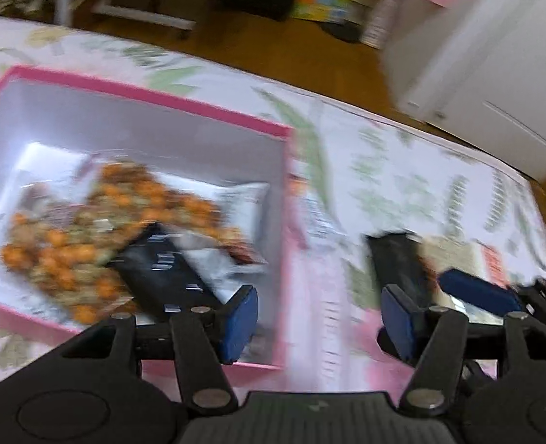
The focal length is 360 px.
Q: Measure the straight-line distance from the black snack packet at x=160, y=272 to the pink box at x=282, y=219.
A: 101 mm
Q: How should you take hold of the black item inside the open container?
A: Close the fingers gently around its narrower sides and lift it straight up so it clears the container's walls.
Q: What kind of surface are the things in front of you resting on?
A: They are resting on a white surface with a purple and green floral pattern.
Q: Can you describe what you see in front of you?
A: An open, pale container with a pink rim sits on the left, holding a black item and some orange-brown, shiny-looking contents. To the right, a few more items, including a dark one, lie near my black gripper. The view is somewhat blurry.
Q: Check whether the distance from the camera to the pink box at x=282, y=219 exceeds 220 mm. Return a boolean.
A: true
